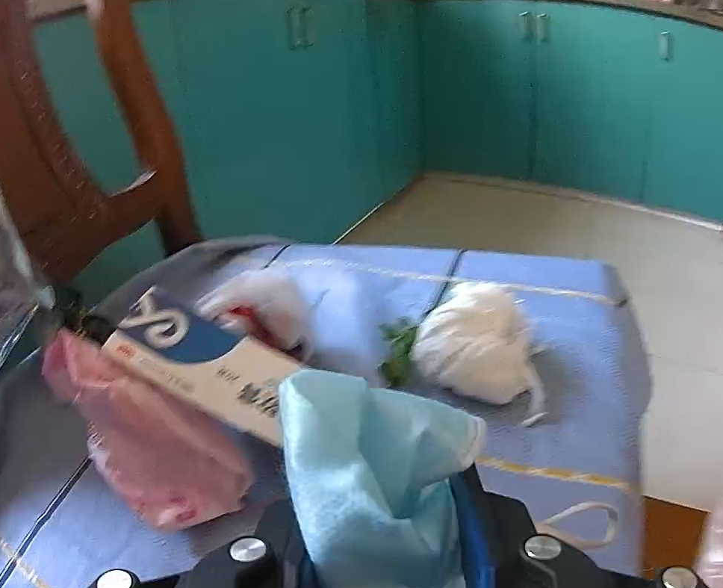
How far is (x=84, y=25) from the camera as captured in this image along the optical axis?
49.0 centimetres

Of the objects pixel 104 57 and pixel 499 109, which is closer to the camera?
pixel 104 57

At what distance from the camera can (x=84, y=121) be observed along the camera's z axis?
1.780ft

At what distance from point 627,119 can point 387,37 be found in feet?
2.722

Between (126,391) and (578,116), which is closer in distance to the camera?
(126,391)

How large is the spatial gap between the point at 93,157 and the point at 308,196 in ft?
1.983

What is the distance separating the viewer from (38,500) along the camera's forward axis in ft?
0.669

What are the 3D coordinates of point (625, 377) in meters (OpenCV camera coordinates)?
(0.150, 0.045, 0.227)

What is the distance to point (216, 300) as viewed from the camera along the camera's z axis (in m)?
0.237

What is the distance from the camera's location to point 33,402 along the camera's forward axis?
0.921 feet

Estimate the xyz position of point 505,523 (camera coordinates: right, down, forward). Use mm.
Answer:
(28, 44, 78)

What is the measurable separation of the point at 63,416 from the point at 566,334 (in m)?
0.344

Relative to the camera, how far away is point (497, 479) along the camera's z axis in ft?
0.615

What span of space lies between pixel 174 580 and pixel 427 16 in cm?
173.3

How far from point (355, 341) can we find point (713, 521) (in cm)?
22.3

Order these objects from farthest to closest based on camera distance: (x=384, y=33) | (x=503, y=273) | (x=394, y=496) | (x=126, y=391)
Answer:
(x=384, y=33), (x=503, y=273), (x=126, y=391), (x=394, y=496)

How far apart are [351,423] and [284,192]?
3.282ft

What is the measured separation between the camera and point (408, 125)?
155.2 centimetres

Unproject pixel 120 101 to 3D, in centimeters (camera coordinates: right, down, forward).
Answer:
(-23.1, -18.8, 36.9)

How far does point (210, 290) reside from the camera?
0.381 m

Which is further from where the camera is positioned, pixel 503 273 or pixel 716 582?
pixel 503 273

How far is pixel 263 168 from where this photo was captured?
95.0 centimetres

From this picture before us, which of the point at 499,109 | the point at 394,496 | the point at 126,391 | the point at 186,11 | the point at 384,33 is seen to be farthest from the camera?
the point at 499,109
